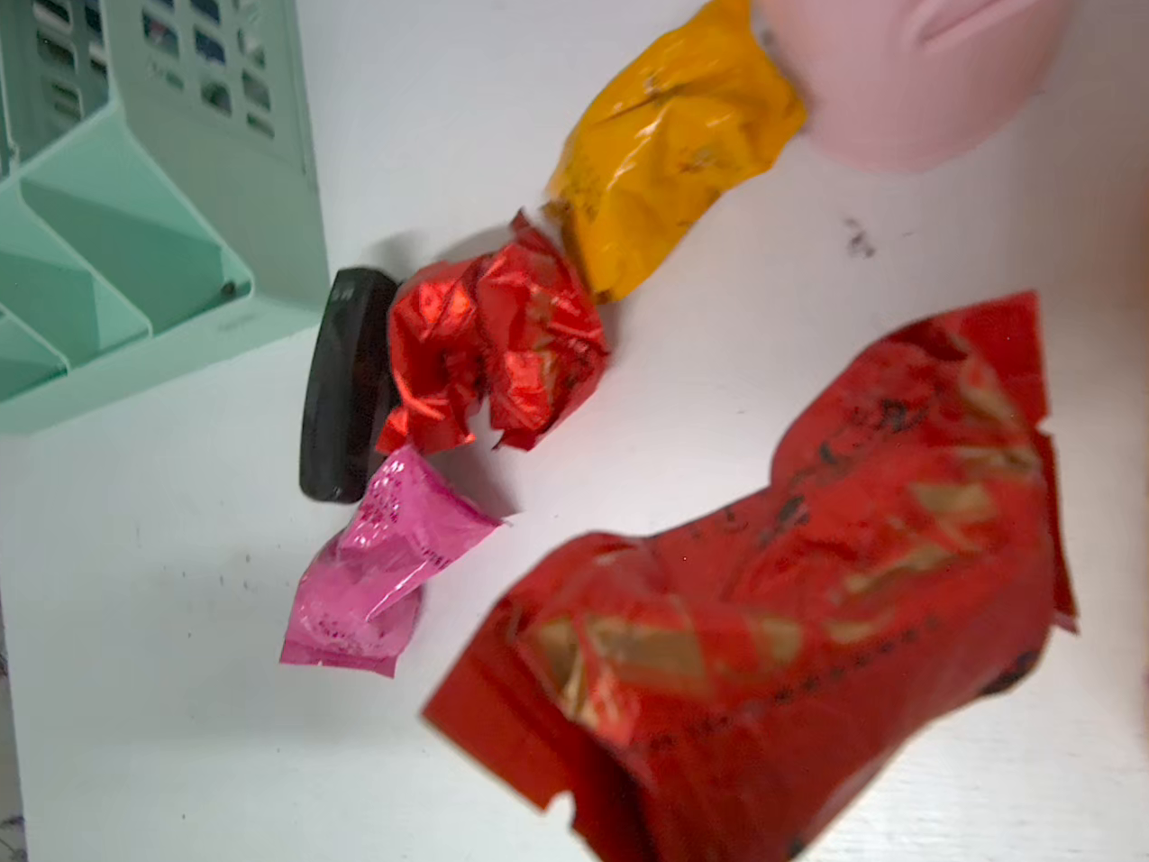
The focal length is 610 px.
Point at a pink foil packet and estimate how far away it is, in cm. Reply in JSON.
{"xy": [418, 523], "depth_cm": 25.0}
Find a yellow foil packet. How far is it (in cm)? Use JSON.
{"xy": [694, 117], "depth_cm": 20.1}
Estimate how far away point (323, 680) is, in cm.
32.4
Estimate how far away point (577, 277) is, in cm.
23.2
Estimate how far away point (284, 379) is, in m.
0.328
